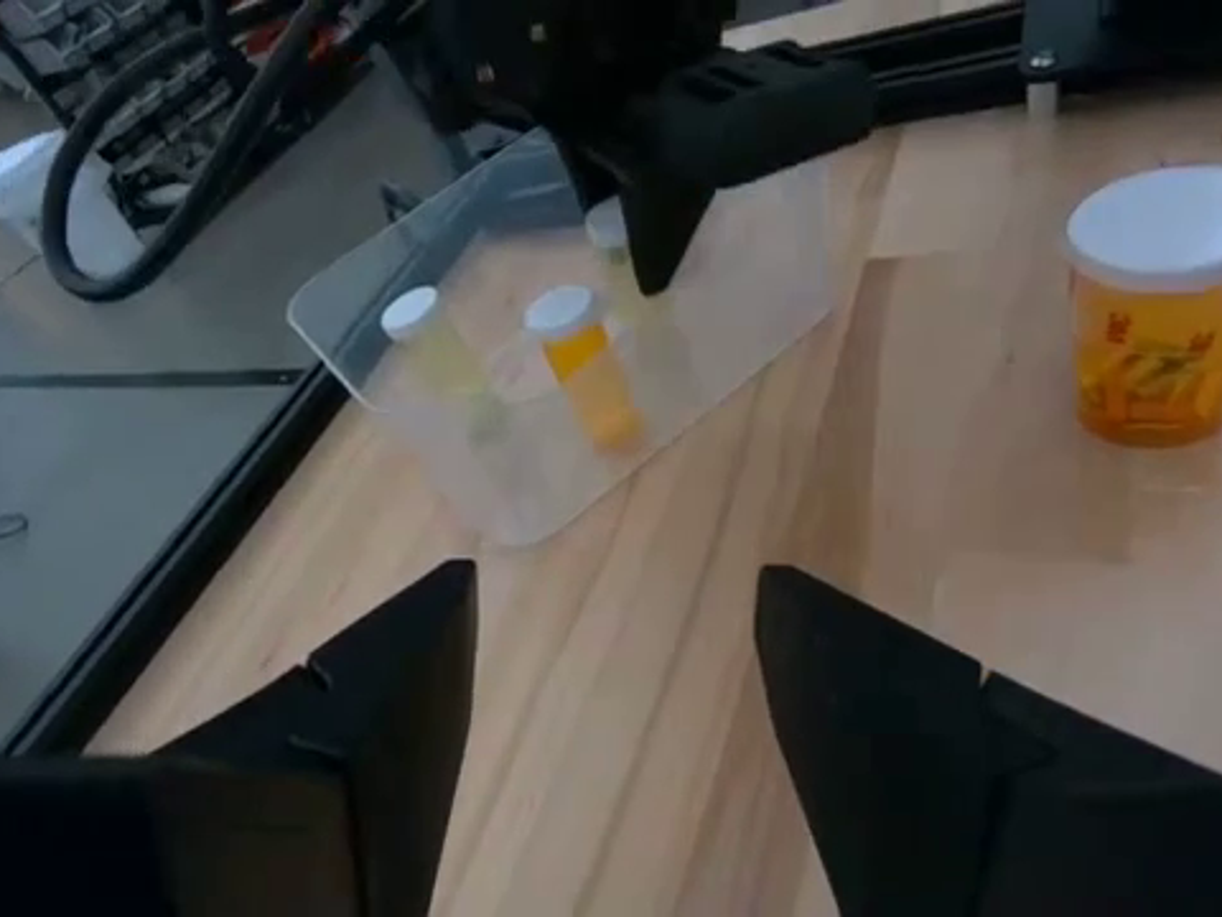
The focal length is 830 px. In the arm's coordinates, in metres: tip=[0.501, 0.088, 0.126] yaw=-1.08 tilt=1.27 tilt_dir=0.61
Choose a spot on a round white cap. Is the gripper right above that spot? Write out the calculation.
Round white cap: at (1182, 225)
Spot straight below the gripper: below the image
Gap right in the image ≈ 0.137 m
Gap up in the image ≈ 0.123 m
Image right, in the arm's axes = (cos(yaw), sin(yaw)) = (cos(-1.08), sin(-1.08)) = (0.471, -0.882)
Image up, in the arm's axes = (-sin(yaw), cos(yaw)) = (0.882, 0.471)
Move = gap right × image right + gap up × image up = 0.137 × (0.471, -0.882) + 0.123 × (0.882, 0.471) = (0.173, -0.063) m
Goal = tip + move = (0.501, 0.088) + (0.173, -0.063) = (0.674, 0.025) m
Distance to move = √(0.173² + (-0.063)²) = 0.184 m
Lined up (within 0.02 m)? 0.184 ≥ 0.02, so no
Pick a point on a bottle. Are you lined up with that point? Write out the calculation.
Bottle: at (566, 314)
Spot straight below the gripper: below the image
Gap right in the image ≈ -0.026 m
Gap up in the image ≈ 0.183 m
Image right, in the arm's axes = (cos(yaw), sin(yaw)) = (cos(-1.08), sin(-1.08)) = (0.471, -0.882)
Image up, in the arm's axes = (-sin(yaw), cos(yaw)) = (0.882, 0.471)
Move = gap right × image right + gap up × image up = -0.026 × (0.471, -0.882) + 0.183 × (0.882, 0.471) = (0.149, 0.109) m
Goal = tip + move = (0.501, 0.088) + (0.149, 0.109) = (0.650, 0.197) m
Distance to move = √(0.149² + 0.109²) = 0.185 m
Lined up (within 0.02 m)? 0.185 ≥ 0.02, so no
